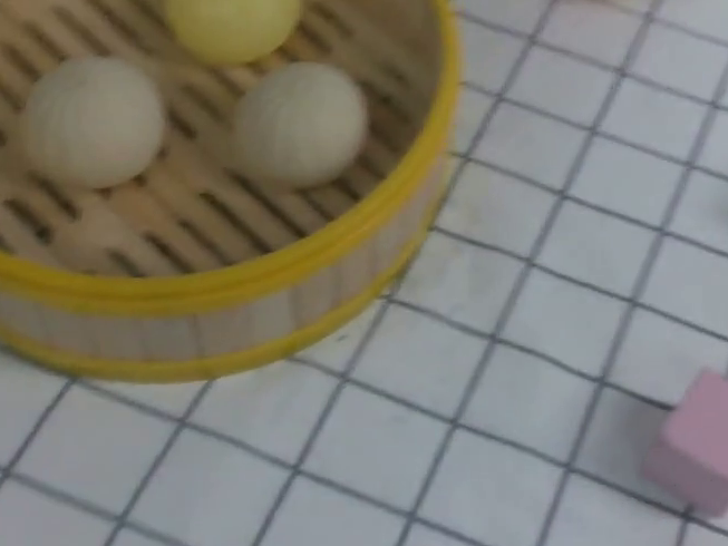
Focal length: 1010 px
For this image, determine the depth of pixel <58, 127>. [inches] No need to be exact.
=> 16 inches
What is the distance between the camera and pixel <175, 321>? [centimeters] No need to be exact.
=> 37 centimeters
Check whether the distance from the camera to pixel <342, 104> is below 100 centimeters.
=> yes
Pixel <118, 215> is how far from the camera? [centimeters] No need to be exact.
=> 43 centimeters
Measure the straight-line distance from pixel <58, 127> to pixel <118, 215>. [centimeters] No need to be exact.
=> 4 centimeters
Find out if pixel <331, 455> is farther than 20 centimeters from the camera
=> yes
